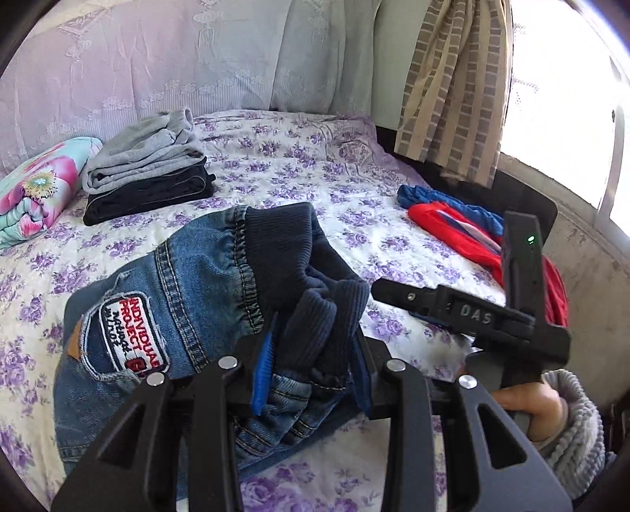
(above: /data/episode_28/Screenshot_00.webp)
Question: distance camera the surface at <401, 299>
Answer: Roughly 16.4 centimetres

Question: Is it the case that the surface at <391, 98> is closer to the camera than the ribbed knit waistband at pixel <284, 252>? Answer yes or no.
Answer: No

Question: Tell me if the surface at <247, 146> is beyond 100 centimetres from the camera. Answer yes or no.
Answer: No

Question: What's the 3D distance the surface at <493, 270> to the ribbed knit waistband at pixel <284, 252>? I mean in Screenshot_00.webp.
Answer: Roughly 39.2 centimetres

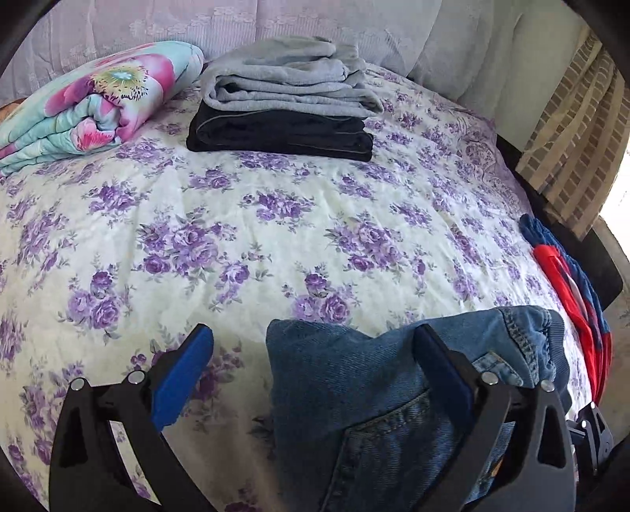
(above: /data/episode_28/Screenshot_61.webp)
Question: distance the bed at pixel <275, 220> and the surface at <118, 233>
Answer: Roughly 13.9 centimetres

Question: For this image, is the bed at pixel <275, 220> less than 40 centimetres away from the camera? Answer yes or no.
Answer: Yes

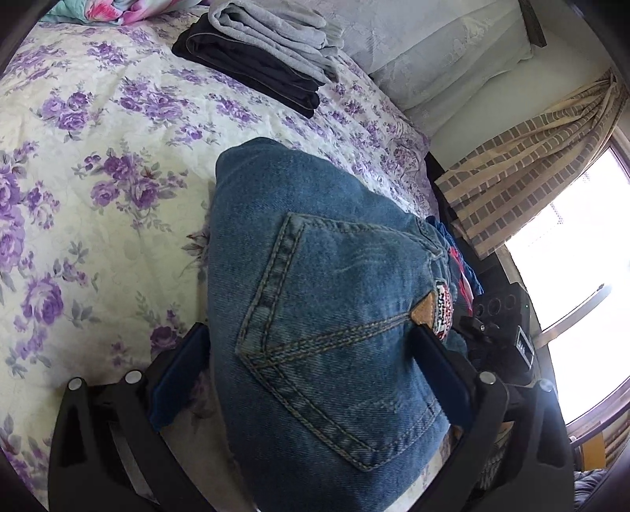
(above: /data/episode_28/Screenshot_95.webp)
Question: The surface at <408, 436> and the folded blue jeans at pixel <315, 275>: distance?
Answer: Roughly 7.5 centimetres

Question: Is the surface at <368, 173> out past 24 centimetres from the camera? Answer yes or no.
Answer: Yes

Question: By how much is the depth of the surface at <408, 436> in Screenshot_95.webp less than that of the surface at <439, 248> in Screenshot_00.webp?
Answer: 32.0 centimetres

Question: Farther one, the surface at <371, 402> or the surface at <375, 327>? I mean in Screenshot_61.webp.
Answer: The surface at <375, 327>

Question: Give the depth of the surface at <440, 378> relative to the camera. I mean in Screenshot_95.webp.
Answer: Roughly 7.4 centimetres

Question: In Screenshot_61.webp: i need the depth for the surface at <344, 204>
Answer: Roughly 25.2 centimetres

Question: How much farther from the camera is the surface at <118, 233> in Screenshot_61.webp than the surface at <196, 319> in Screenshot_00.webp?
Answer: 2.9 centimetres

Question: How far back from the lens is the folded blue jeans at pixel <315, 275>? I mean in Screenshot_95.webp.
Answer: Roughly 8.8 centimetres

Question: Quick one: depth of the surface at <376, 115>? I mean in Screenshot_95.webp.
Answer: Roughly 64.2 centimetres

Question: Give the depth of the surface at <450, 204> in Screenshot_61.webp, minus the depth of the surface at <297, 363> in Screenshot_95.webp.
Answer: 28.2 centimetres

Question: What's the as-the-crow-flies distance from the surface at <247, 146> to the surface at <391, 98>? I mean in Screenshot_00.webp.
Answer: Roughly 64.9 centimetres

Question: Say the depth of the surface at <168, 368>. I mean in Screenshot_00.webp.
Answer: Roughly 10.0 centimetres

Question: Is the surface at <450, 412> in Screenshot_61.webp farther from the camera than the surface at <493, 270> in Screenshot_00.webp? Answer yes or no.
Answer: No

